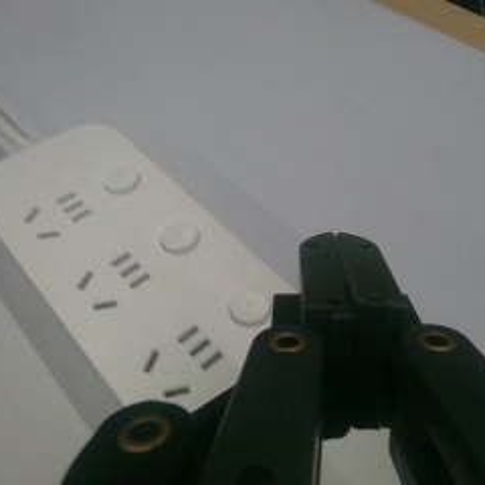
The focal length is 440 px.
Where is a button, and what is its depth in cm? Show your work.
Position in the image: (249, 308)
Endpoints: (249, 289), (249, 326)
Span in the image = 326 - 289 = 37 px
Actual span ≈ 1.4 cm
Depth = focal length · actual span / span in the image = 440 · 1.4 / 37 = 16.6 cm
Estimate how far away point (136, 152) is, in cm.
20.1
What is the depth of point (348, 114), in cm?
28.0
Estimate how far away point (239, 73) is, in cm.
30.0
